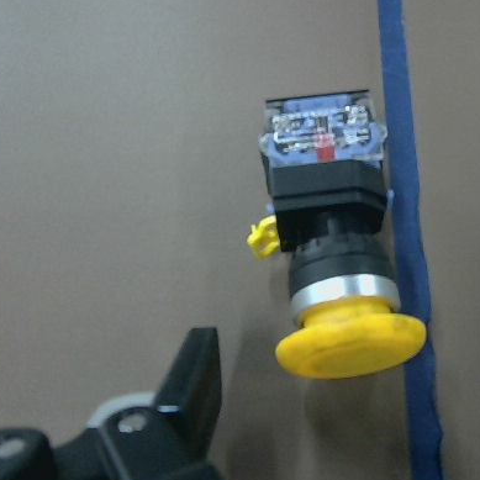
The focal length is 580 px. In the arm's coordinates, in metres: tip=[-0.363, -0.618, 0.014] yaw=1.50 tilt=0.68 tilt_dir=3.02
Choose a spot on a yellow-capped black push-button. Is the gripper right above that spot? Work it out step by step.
Yellow-capped black push-button: at (337, 251)
Spot straight below the gripper: (368, 350)
Offset right in the picture ~ -0.009 m
Offset up in the picture ~ 0.021 m
Picture right, in the arm's axes = (cos(yaw), sin(yaw)) = (cos(1.50), sin(1.50)) = (0.071, 0.997)
Picture up, in the arm's axes = (-sin(yaw), cos(yaw)) = (-0.997, 0.071)
Move = offset right * picture right + offset up * picture up = -0.009 * (0.071, 0.997) + 0.021 * (-0.997, 0.071) = (-0.022, -0.007) m
Target = tip + move = (-0.363, -0.618) + (-0.022, -0.007) = (-0.385, -0.625) m
Distance to move = sqrt((-0.022)**2 + (-0.007)**2) = 0.023 m
Lined up (within 0.02 m)? 0.023 >= 0.02, so no
